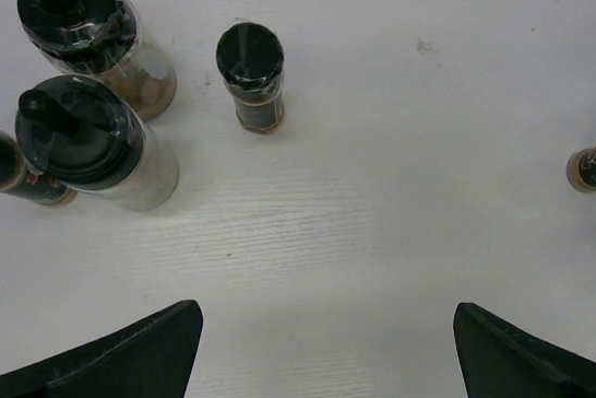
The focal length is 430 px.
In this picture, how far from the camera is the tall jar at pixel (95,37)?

Estimated at 0.242 m.

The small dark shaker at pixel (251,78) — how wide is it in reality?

I'd estimate 0.036 m.

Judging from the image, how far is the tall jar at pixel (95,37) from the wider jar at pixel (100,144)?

Just about 0.062 m.

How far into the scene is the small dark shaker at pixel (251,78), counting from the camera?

It's roughly 0.256 m from the lens.

